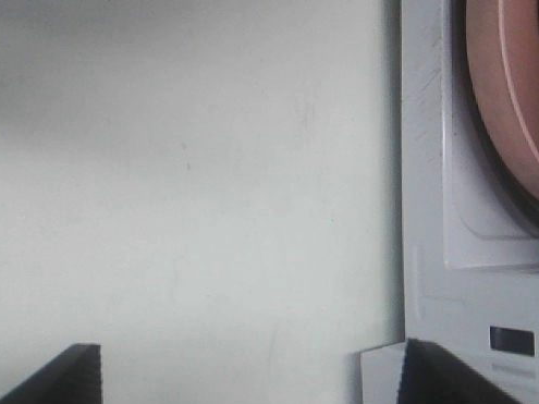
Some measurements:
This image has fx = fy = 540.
Is the microwave seen at 502,282 less than 40 centimetres from the gripper's fingertips? Answer: yes
